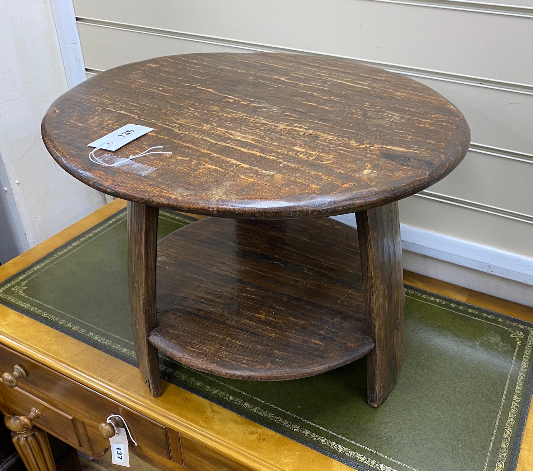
[request] How long do you think the white paper tag at (120,137) is?
[reply] approx. 8.5 centimetres
[request] Estimate the camera's range to the white paper tag at (120,137).
[reply] approx. 101.2 centimetres
